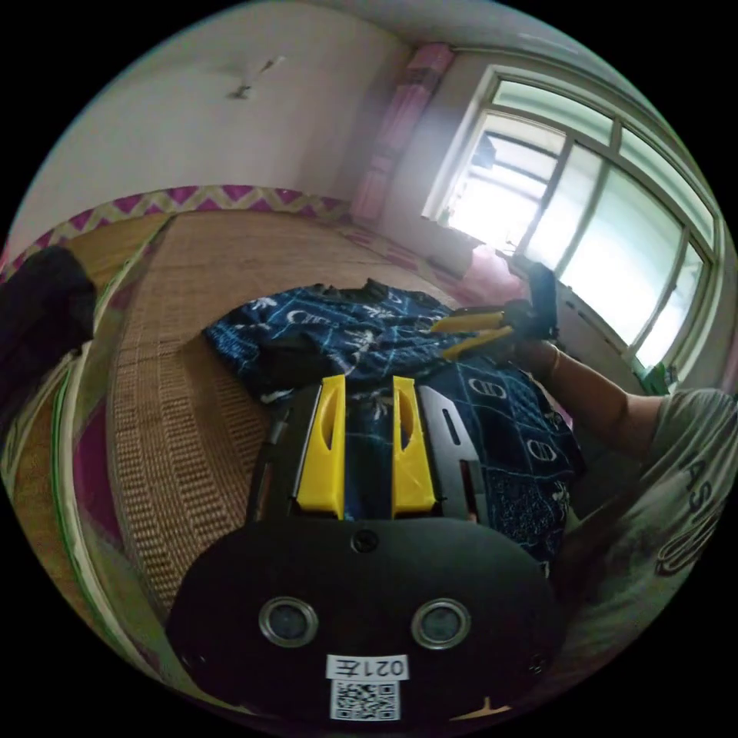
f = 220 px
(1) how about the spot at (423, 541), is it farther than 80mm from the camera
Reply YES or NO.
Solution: NO.
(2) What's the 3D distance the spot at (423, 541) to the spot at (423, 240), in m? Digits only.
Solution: 2.090
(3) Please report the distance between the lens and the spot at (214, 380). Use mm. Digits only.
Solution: 262
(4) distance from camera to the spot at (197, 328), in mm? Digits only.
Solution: 314
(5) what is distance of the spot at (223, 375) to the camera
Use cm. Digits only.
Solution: 27.4
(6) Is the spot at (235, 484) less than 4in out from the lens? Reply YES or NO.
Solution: NO.
